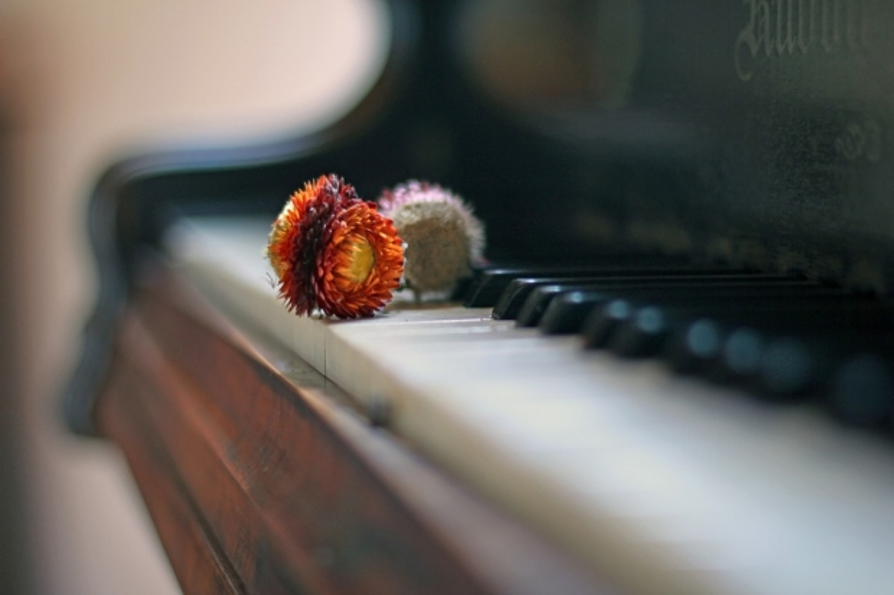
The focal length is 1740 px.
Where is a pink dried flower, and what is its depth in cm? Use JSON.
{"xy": [433, 234], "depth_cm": 57.3}
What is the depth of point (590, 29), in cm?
68.5
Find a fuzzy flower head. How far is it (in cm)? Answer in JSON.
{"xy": [335, 251], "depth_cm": 52.2}
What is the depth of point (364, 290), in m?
0.521
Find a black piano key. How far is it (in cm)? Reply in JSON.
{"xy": [648, 288], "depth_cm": 51.3}
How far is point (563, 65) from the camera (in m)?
0.706
